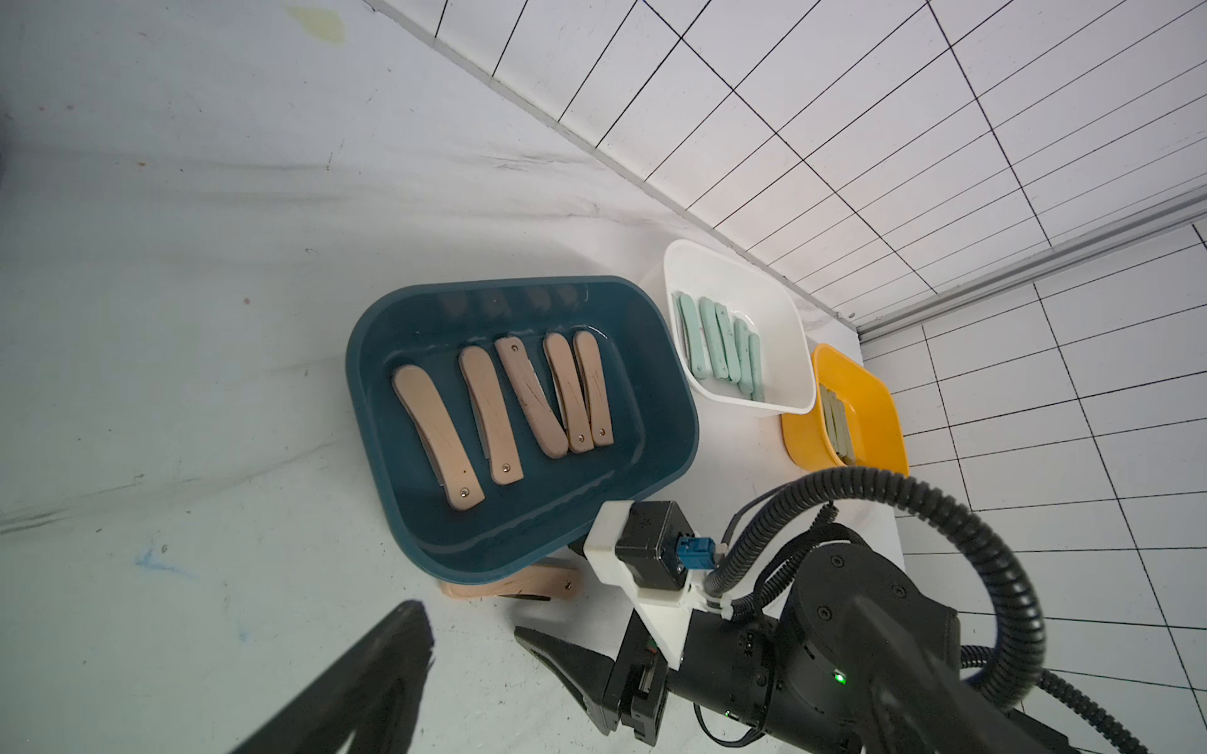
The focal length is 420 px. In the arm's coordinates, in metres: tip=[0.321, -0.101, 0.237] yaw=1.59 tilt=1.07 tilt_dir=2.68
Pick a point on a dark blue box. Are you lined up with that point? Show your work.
Dark blue box: at (366, 339)
Going straight down, the gripper lands at: (385, 597)
Gap right in the picture: about -0.047 m
Gap up in the picture: about 0.118 m
Picture right, in the arm's axes = (cos(yaw), sin(yaw)) = (cos(1.59), sin(1.59)) = (-0.019, 1.000)
Picture up, in the arm's axes = (-sin(yaw), cos(yaw)) = (-1.000, -0.019)
Move = gap right * picture right + gap up * picture up = -0.047 * (-0.019, 1.000) + 0.118 * (-1.000, -0.019) = (-0.117, -0.049) m
New position = tip + move = (0.321, -0.101) + (-0.117, -0.049) = (0.204, -0.150) m
Length of the move = sqrt((-0.117)^2 + (-0.049)^2) = 0.127 m
Lined up (within 0.02 m)? 0.127 >= 0.02, so no
